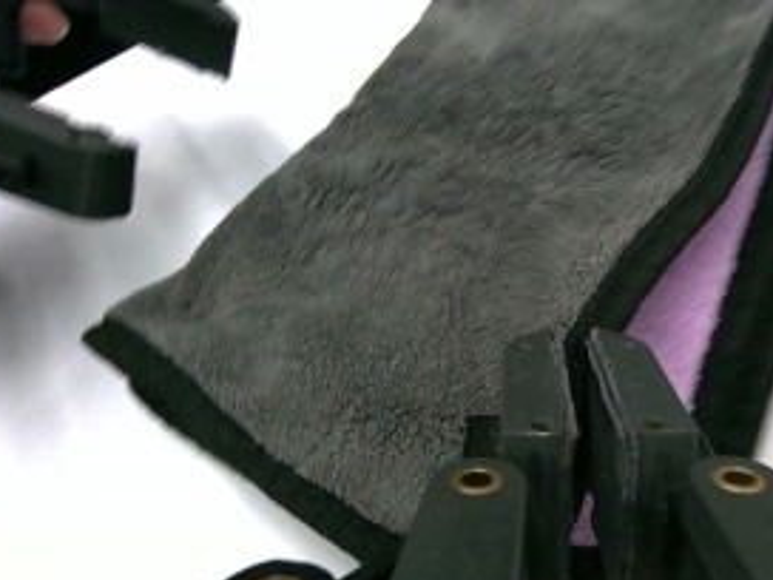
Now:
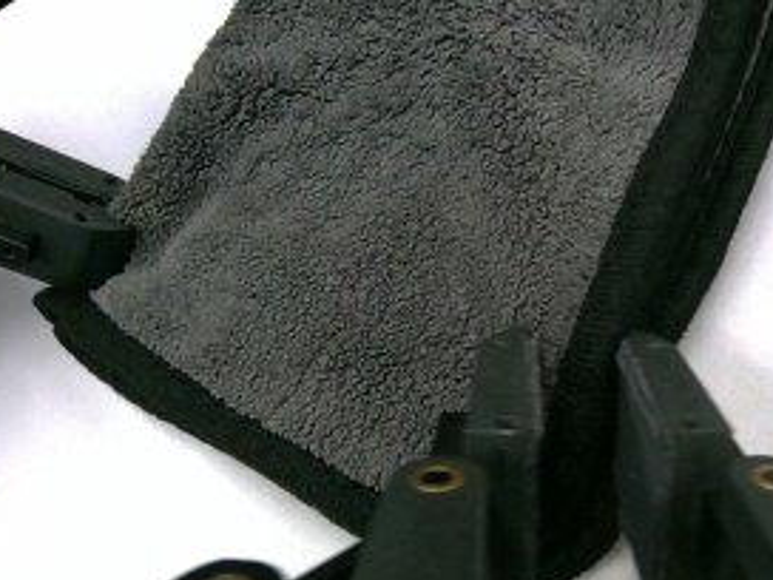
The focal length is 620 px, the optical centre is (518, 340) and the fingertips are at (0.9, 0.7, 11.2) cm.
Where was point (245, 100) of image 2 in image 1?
[317, 196]
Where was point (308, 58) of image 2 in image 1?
[374, 161]
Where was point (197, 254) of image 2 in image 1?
[256, 322]
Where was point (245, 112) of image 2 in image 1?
[314, 205]
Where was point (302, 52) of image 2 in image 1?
[371, 157]
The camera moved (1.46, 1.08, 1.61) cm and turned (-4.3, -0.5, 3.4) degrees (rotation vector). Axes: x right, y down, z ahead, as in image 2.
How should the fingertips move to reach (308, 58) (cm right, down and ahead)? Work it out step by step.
Match in image 1: (374, 161)
Lens distortion: small
Corrected for the turn = (374, 161) rotated by (4.3, 0.5, -3.4) degrees = (364, 119)
Disparity in y = 119 - 58 = 61 px
Pixels from centre = 119 - 340 = -221 px
Depth = (focal length * move down - pixels from centre * move ahead) / disparity = (620 * 1.08 - (-221) * 1.61) / 61 = (669.6 - (-355.81)) / 61 = 1025.41 / 61 = 16.8 cm
Right of the camera = (x - centre x) * depth / focal length = (308 - 518) * 16.8 / 620 = -5.7 cm
Down from the camera = (y - centre y) * depth / focal length = (58 - 340) * 16.8 / 620 = -7.6 cm
Offset = (right, down, depth) - fingertips = (-5.7, -7.6, 16.8) - (0.9, 0.7, 11.2) = (-6.6, -8.3, 5.6) cm
Between the fingers? no
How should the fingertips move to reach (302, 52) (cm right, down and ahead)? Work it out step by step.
Match in image 1: (371, 157)
Lens distortion: small
Corrected for the turn = (371, 157) rotated by (4.3, 0.5, -3.4) degrees = (361, 115)
Disparity in y = 115 - 52 = 63 px
Pixels from centre = 115 - 340 = -225 px
Depth = (focal length * move down - pixels from centre * move ahead) / disparity = (620 * 1.08 - (-225) * 1.61) / 63 = (669.6 - (-362.25)) / 63 = 1031.85 / 63 = 16.4 cm
Right of the camera = (x - centre x) * depth / focal length = (302 - 518) * 16.4 / 620 = -5.7 cm
Down from the camera = (y - centre y) * depth / focal length = (52 - 340) * 16.4 / 620 = -7.6 cm
Offset = (right, down, depth) - fingertips = (-5.7, -7.6, 16.4) - (0.9, 0.7, 11.2) = (-6.6, -8.3, 5.2) cm
Between the fingers? no
